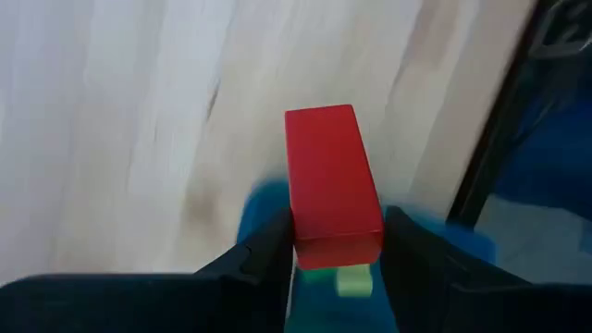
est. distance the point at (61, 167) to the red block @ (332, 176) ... 23.9 centimeters
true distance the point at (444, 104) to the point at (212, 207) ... 21.9 centimeters
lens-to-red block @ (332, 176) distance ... 10.7 centimeters
